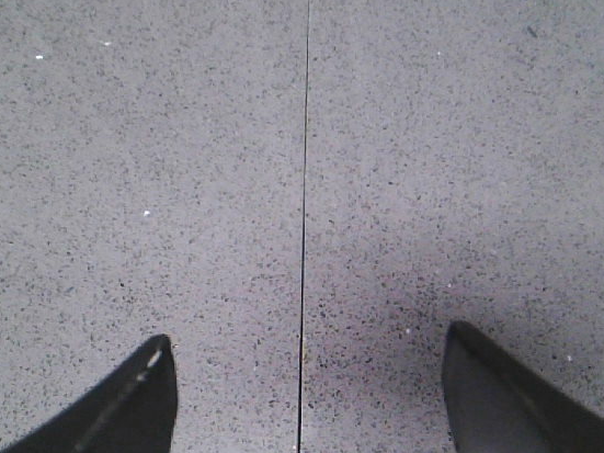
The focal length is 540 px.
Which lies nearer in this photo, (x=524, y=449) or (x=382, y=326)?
(x=524, y=449)

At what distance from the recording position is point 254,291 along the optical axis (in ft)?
1.163

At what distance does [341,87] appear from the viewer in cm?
40.1

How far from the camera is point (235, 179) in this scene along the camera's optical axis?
0.381 m

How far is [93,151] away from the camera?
393 millimetres

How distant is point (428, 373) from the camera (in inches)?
13.14

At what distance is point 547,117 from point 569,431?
35.8 cm

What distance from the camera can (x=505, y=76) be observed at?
0.398 meters

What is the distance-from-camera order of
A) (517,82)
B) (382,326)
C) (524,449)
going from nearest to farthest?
(524,449), (382,326), (517,82)

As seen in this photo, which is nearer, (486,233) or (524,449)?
(524,449)

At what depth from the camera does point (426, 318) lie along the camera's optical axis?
1.129 ft

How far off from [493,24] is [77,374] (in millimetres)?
385

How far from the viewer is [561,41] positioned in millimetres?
406

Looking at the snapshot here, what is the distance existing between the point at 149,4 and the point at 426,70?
0.225 meters

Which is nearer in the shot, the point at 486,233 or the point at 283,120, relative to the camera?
the point at 486,233

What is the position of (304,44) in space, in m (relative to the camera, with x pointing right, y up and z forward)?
(0.002, 0.140, 0.415)

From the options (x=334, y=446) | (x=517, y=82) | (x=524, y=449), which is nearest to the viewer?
(x=524, y=449)

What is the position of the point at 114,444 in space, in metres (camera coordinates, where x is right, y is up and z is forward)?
(-0.028, -0.032, 0.081)

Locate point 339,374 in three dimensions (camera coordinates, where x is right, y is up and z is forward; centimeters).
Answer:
(2.3, -9.2, 33.6)

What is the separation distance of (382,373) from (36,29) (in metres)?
0.370

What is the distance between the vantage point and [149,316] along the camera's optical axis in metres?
0.352

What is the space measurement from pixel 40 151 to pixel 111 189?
0.063 m

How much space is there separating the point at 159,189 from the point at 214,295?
0.287ft
